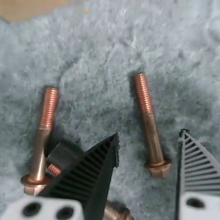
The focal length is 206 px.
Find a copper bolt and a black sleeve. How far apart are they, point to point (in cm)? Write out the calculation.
Copper bolt: pixel (150, 126), depth ~ 14.5 cm
Black sleeve: pixel (62, 156), depth ~ 13.7 cm
Difference in the image plane ~ 6.2 cm
Depth difference = 14.5 - 13.7 = 0.8 cm
Total distance = sqrt(difference in the image plane**2 + depth difference**2) = sqrt(6.2**2 + 0.8**2) = 6.3 cm
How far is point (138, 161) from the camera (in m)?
0.15
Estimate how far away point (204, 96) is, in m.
0.15
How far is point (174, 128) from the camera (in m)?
0.15
